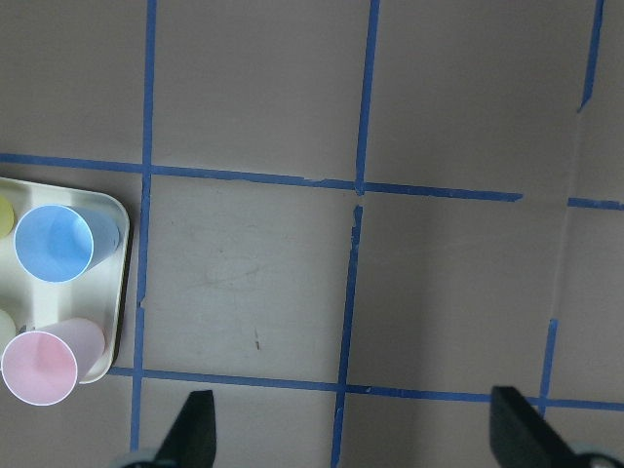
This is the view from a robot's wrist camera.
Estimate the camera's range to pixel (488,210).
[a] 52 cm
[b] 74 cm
[a] 52 cm
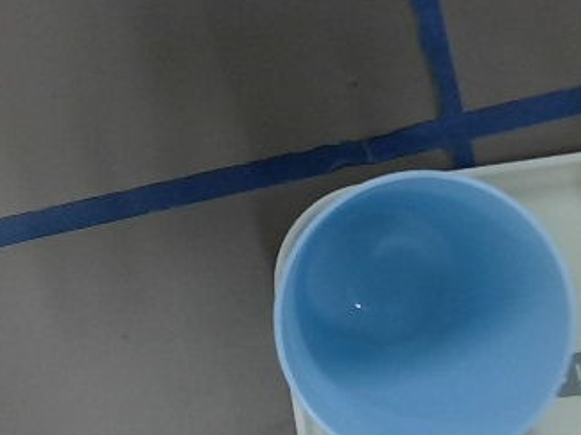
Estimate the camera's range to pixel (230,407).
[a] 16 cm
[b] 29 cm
[b] 29 cm
